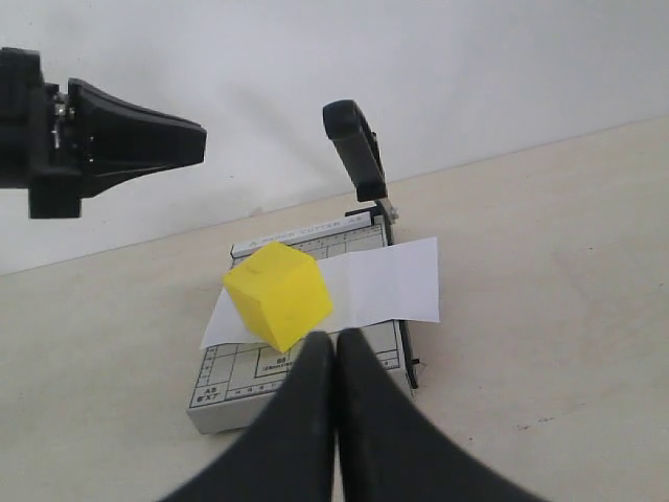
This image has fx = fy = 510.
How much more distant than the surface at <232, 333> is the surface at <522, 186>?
4.9 inches
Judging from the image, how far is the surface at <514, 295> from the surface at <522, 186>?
7.1 inches
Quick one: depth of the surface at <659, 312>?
15.7 inches
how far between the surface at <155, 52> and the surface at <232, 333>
13.7 inches
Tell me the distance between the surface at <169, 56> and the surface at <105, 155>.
13.8 inches
